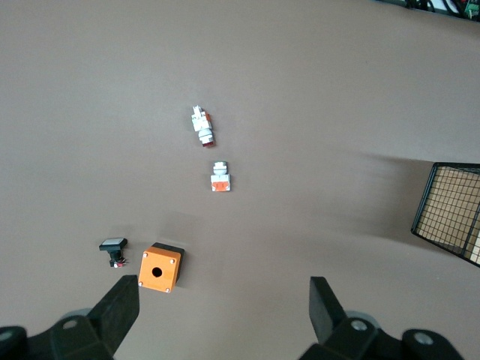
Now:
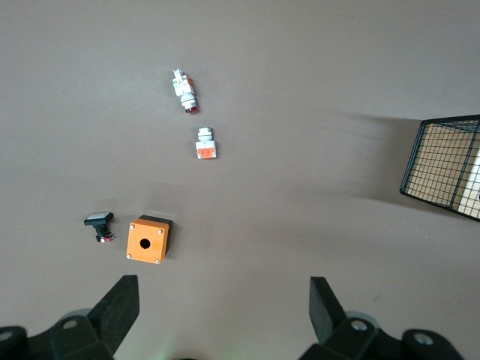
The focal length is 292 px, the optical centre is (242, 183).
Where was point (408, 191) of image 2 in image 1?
[419, 232]
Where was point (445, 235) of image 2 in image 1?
[458, 278]
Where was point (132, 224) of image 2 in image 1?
[145, 252]
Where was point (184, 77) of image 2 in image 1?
[203, 114]
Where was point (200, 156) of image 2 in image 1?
[214, 189]
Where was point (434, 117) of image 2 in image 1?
[446, 160]
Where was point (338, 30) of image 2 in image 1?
[353, 73]
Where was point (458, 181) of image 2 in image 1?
[470, 229]
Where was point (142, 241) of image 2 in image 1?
[154, 269]
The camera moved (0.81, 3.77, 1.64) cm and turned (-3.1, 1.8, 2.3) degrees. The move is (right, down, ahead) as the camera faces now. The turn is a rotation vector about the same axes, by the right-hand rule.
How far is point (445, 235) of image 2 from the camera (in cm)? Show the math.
Same point in image 1: (458, 278)
Lens distortion: small
Without the rotation = (458, 278) rotated by (3.1, -1.8, -2.3) degrees = (444, 251)
Parallax in y = 251 - 235 = 16 px
Pixels from centre = 251 - 183 = 68 px
Depth = (focal length · move down - pixels from centre · move ahead) / parallax = (292 · 3.77 - 68 · 1.64) / 16 = (1100.84 - 111.52) / 16 = 989.32 / 16 = 61.8 cm
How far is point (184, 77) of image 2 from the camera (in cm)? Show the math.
Same point in image 1: (203, 114)
Lens distortion: small
Without the rotation = (203, 114) rotated by (3.1, -1.8, -2.3) degrees = (190, 99)
Parallax in y = 99 - 77 = 22 px
Pixels from centre = 99 - 183 = -84 px
Depth = (focal length · move down - pixels from centre · move ahead) / parallax = (292 · 3.77 - (-84) · 1.64) / 22 = (1100.84 - (-137.76)) / 22 = 1238.6 / 22 = 56.3 cm
